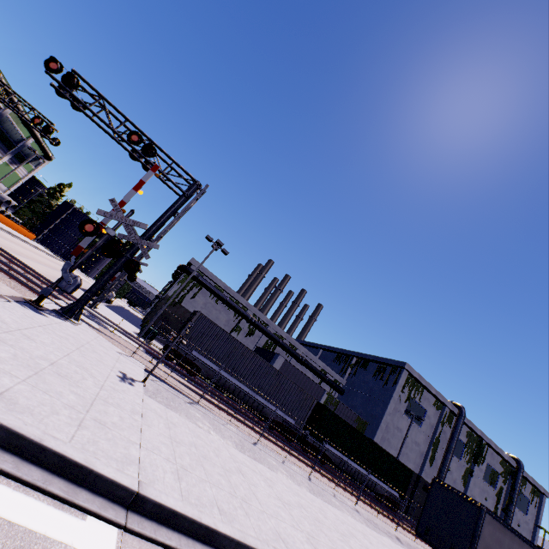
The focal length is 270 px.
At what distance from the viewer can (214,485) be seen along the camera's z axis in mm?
6227

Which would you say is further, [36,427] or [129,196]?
[129,196]

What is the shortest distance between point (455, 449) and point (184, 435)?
4892 cm

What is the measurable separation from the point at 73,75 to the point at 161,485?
16.1 metres

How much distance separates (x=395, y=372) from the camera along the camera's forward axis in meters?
38.6

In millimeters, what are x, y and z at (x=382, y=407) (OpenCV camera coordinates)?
(14156, 17427, 36094)

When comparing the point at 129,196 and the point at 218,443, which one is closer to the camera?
the point at 218,443

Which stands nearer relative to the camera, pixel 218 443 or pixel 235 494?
pixel 235 494

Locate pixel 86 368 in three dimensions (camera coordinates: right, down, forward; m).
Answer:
(-5.30, 2.65, 7.73)

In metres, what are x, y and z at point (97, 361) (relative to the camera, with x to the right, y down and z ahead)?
(-5.81, 2.85, 9.00)

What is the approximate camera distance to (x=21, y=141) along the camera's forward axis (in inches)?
1789

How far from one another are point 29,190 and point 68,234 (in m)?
15.5

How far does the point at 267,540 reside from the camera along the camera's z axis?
5.45 m

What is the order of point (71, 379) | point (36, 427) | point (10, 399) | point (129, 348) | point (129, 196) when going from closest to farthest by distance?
point (36, 427) → point (10, 399) → point (71, 379) → point (129, 196) → point (129, 348)

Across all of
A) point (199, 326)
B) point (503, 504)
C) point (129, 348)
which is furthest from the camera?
point (503, 504)

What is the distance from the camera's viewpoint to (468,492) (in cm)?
4000

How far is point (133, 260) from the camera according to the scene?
12.6m

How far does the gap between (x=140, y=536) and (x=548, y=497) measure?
2926 inches

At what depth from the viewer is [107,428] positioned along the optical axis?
213 inches

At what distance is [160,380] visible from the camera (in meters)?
13.6

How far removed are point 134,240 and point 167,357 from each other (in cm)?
1015

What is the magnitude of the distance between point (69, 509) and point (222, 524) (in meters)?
2.62

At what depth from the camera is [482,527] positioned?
1241 cm
